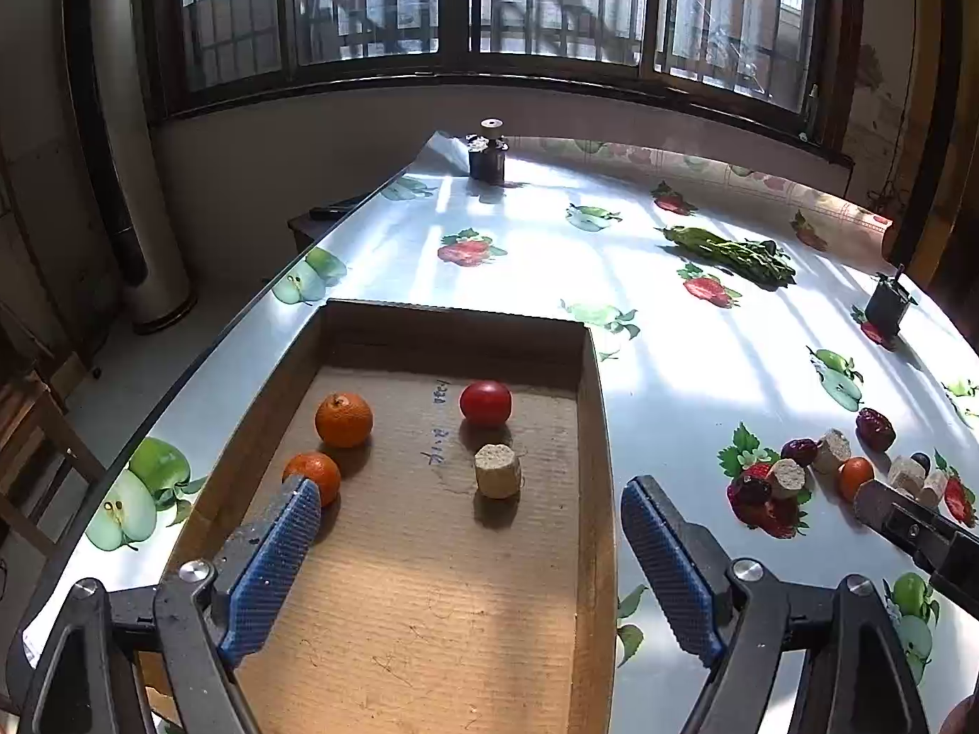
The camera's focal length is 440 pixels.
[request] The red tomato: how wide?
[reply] Approx. 3.2 centimetres.
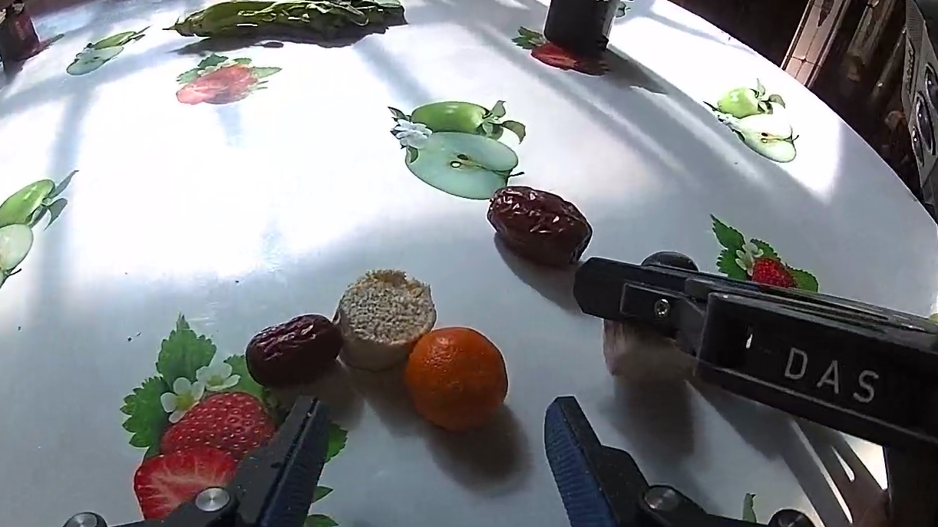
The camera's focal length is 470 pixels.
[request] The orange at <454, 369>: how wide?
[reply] Approx. 3.1 centimetres.
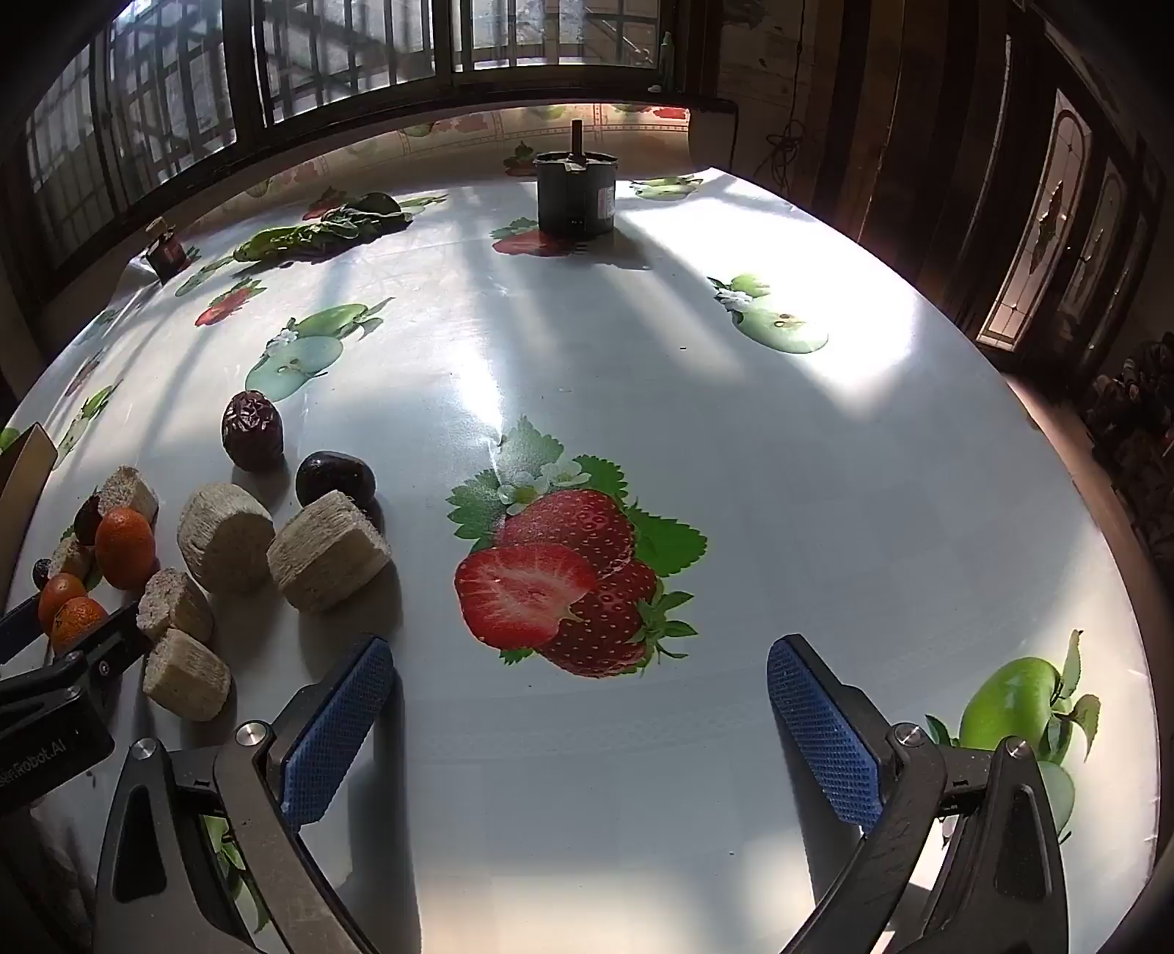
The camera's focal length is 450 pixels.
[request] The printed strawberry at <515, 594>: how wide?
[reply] Approx. 3.9 centimetres.
